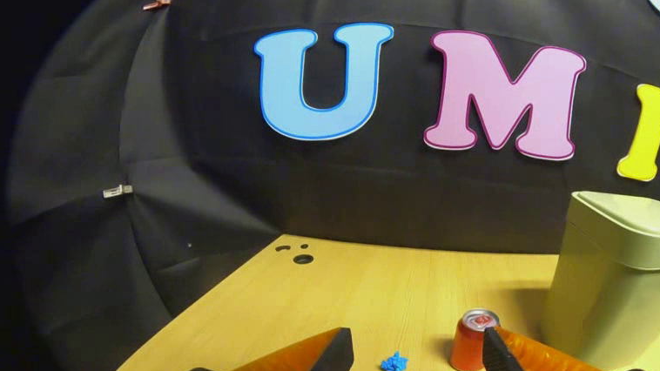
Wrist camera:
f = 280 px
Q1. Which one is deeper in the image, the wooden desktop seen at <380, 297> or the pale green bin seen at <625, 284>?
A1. wooden desktop

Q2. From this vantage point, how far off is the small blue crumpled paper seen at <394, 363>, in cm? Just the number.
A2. 32.4

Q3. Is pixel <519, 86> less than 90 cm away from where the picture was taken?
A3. yes

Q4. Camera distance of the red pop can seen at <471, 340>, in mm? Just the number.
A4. 273

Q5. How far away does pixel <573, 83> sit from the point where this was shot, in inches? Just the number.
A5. 15.8

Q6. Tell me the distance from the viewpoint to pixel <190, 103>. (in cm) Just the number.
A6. 74.8

